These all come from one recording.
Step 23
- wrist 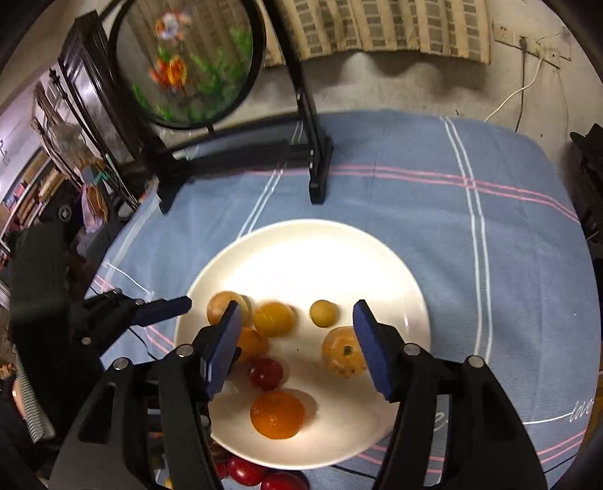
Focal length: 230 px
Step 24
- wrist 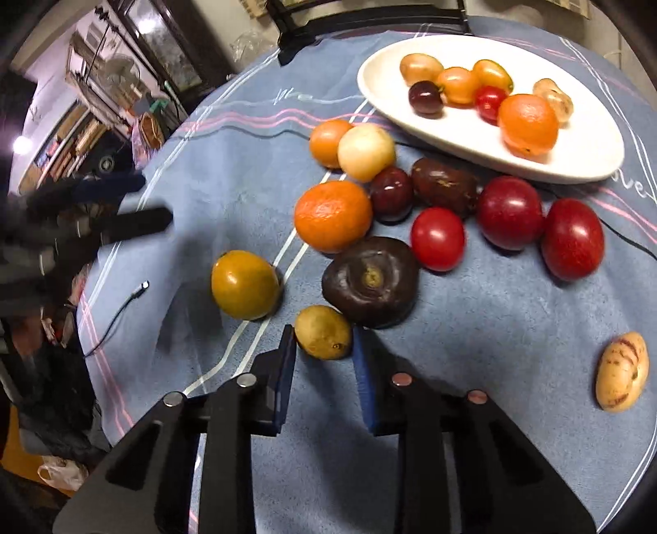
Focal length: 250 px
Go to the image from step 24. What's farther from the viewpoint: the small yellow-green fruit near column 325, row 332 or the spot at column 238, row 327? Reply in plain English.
The spot at column 238, row 327 is further away.

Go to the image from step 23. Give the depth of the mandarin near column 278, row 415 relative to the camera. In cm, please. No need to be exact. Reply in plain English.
Estimated at 14cm.

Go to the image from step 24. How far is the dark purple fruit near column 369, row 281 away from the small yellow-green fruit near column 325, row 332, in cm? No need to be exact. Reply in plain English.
I'd say 3cm.

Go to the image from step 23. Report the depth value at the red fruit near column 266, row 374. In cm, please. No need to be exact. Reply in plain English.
18cm, roughly.

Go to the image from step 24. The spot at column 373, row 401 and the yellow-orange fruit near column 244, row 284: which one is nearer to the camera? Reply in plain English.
Looks like the spot at column 373, row 401.

